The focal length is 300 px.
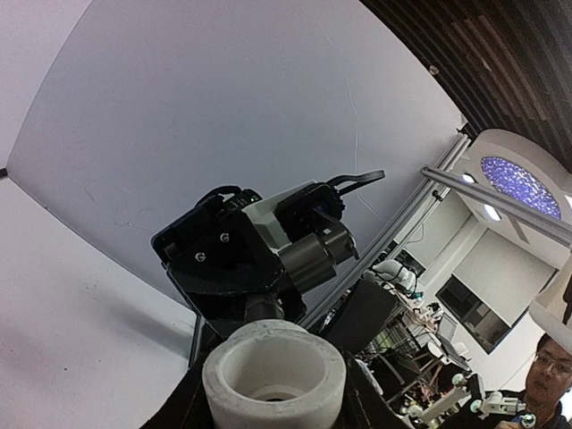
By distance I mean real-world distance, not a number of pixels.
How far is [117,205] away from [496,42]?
7.590 ft

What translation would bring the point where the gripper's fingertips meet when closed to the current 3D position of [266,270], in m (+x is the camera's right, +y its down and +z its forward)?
(-0.007, -0.018, 0.071)

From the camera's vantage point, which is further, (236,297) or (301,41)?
(301,41)

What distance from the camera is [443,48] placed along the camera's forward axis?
6.616 feet

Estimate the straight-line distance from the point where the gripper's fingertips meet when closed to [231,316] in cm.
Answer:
8.8

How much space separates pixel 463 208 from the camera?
17.699 ft

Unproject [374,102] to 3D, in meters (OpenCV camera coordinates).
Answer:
(0.249, -0.279, 0.736)

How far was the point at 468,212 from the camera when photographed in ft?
17.866

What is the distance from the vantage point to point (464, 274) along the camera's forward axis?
5123mm

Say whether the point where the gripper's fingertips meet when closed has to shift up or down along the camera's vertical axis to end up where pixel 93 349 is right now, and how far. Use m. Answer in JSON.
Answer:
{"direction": "down", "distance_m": 0.230}

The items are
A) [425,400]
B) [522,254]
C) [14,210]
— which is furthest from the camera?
[522,254]

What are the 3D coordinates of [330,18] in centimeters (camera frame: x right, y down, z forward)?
(12.9, -47.8, 65.2)

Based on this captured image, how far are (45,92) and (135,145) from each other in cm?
33.0

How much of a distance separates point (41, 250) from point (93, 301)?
0.601 feet

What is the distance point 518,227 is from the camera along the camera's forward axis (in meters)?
3.787

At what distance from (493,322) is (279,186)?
5.406 meters

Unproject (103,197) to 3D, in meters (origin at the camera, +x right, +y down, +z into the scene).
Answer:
(-0.478, -0.031, 0.735)

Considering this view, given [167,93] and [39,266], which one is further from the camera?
[167,93]

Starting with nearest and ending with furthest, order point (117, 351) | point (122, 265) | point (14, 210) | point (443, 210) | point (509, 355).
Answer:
point (117, 351) → point (14, 210) → point (122, 265) → point (509, 355) → point (443, 210)

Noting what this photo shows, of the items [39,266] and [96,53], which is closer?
[39,266]

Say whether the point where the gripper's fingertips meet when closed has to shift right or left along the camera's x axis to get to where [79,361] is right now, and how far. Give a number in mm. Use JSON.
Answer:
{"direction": "left", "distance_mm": 377}

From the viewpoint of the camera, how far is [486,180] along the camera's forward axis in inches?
119.67

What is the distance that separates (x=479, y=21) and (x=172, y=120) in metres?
2.018

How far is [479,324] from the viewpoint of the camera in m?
4.343

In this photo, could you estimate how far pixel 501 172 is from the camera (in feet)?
8.451

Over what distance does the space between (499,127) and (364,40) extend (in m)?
2.508

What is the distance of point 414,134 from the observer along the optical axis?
777 mm
